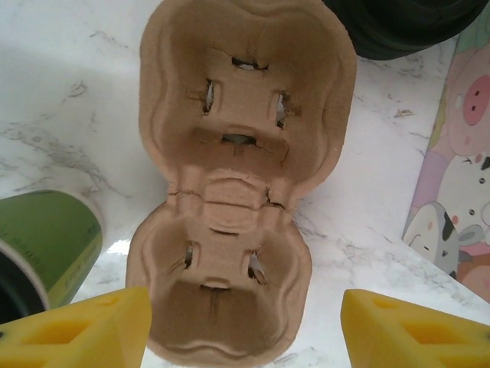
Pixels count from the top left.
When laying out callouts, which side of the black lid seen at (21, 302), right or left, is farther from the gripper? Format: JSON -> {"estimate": "left"}
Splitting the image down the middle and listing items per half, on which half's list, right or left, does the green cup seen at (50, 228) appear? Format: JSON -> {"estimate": "left"}
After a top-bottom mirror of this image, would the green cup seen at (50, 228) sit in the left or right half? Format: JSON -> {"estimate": "left"}
